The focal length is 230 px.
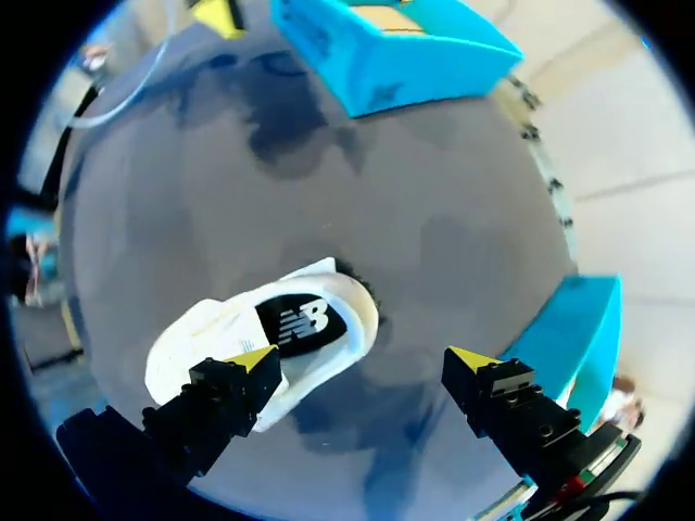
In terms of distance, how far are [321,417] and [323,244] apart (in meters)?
0.215

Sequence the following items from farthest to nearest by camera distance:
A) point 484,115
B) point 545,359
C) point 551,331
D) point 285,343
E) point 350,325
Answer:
point 484,115 > point 551,331 > point 545,359 > point 285,343 > point 350,325

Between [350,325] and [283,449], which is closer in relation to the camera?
[350,325]

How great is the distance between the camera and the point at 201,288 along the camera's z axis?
0.216 meters

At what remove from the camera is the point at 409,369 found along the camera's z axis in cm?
26.5

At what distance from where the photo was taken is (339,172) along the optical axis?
252 millimetres

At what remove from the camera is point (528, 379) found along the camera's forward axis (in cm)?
6.3

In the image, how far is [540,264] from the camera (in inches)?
12.62

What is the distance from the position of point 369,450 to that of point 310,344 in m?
0.213

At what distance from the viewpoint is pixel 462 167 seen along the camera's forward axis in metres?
0.288

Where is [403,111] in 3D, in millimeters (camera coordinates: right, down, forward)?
(58, -225, 272)

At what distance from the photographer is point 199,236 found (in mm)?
217

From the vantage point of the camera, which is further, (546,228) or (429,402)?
(546,228)

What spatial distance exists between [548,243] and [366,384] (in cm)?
40.4

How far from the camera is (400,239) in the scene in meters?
0.265

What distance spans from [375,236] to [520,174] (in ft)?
1.007

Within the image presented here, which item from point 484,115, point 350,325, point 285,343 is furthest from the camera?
point 484,115

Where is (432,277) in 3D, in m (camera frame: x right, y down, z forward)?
(0.086, 0.013, 0.273)

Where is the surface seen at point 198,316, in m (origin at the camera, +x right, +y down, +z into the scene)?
(-0.167, 0.050, 0.184)

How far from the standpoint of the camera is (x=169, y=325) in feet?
0.668

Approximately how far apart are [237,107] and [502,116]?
465 mm

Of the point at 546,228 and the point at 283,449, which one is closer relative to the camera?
the point at 283,449

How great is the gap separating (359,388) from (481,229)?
0.267 m
